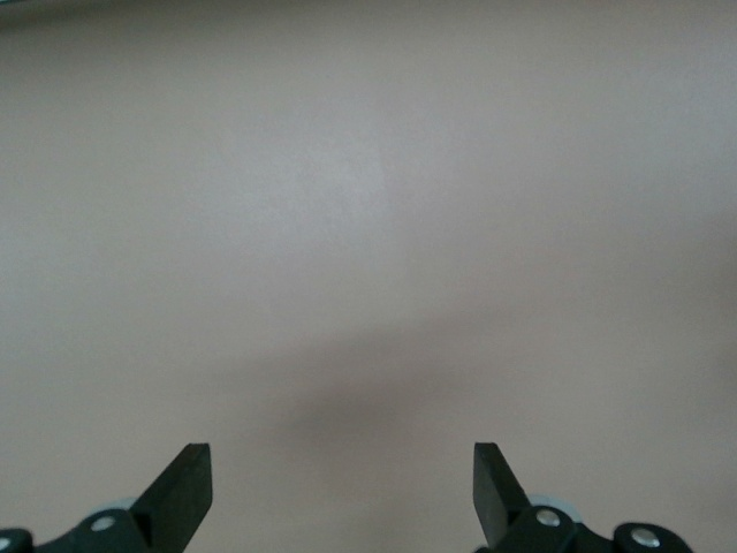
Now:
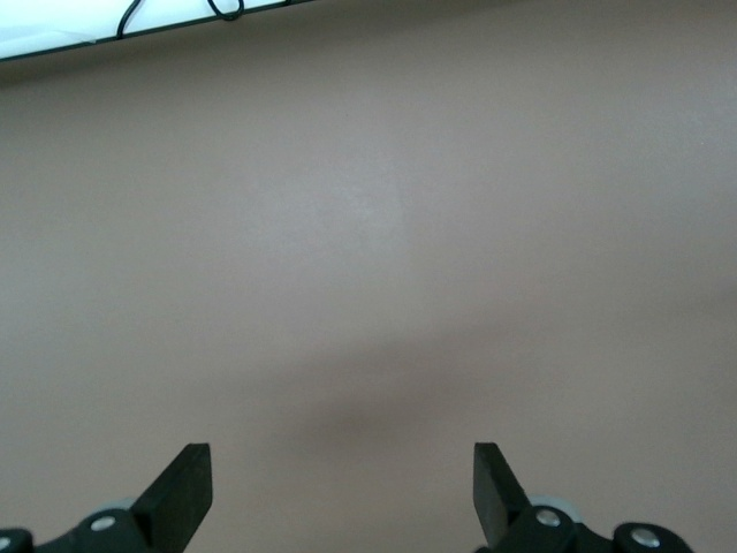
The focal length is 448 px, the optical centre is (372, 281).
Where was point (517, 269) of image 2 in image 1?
[500, 236]
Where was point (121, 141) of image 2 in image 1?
[91, 99]
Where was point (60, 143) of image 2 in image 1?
[25, 100]
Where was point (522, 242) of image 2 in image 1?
[504, 209]
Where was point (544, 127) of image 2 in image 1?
[528, 92]
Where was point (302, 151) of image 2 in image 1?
[281, 113]
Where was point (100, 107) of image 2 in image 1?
[67, 63]
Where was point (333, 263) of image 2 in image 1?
[313, 229]
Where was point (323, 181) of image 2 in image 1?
[303, 145]
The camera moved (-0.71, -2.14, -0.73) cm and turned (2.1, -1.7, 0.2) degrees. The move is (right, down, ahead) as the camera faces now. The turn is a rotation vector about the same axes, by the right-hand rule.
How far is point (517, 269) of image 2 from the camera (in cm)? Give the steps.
In image 1: (500, 236)
Lens distortion: small
Without the rotation = (500, 236) rotated by (-2.1, 1.7, -0.2) degrees = (514, 252)
Parallax in y = 252 - 269 = -17 px
Pixels from centre = 252 - 281 = -29 px
Depth = (focal length * move down - pixels from centre * move ahead) / parallax = (448 * (-2.14) - (-29) * (-0.73)) / (-17) = (-958.72 - 21.17) / (-17) = -979.89 / (-17) = 57.6 cm
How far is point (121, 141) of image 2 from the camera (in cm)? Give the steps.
In image 1: (91, 99)
Lens distortion: small
Without the rotation = (91, 99) rotated by (-2.1, 1.7, -0.2) degrees = (112, 122)
Parallax in y = 122 - 141 = -19 px
Pixels from centre = 122 - 281 = -159 px
Depth = (focal length * move down - pixels from centre * move ahead) / parallax = (448 * (-2.14) - (-159) * (-0.73)) / (-19) = (-958.72 - 116.07) / (-19) = -1074.79 / (-19) = 56.6 cm
